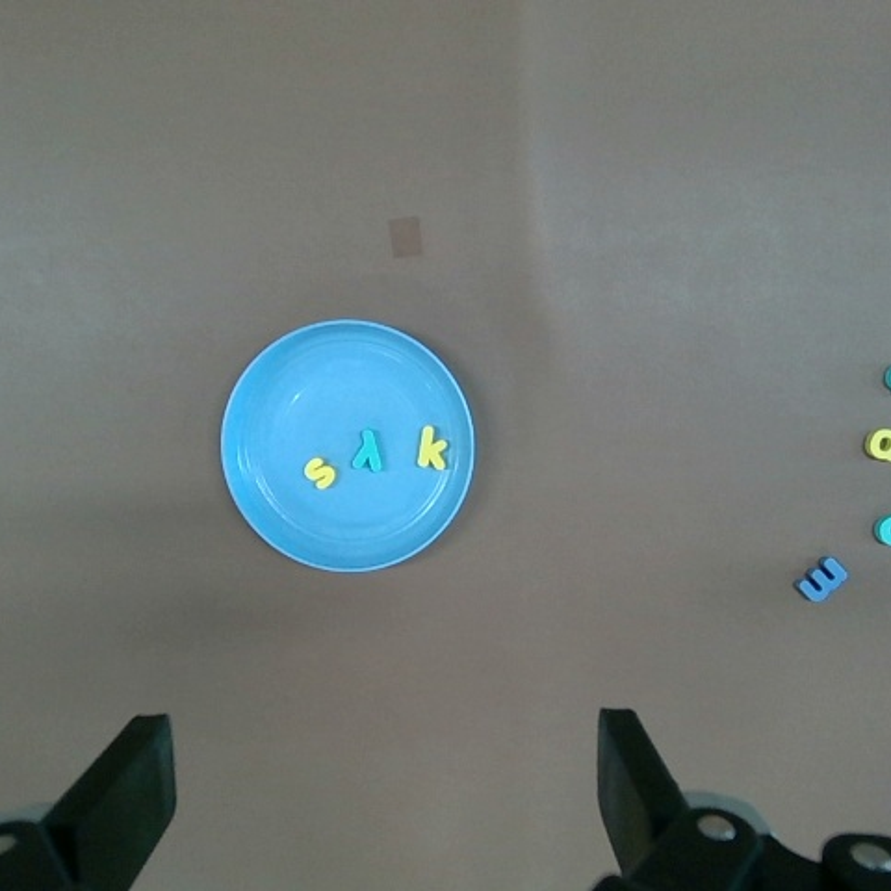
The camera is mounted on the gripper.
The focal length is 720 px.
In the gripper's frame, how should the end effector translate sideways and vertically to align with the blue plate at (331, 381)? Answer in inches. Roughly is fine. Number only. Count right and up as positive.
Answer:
[-3, 3]
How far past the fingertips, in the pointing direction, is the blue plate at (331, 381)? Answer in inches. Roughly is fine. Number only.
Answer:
16
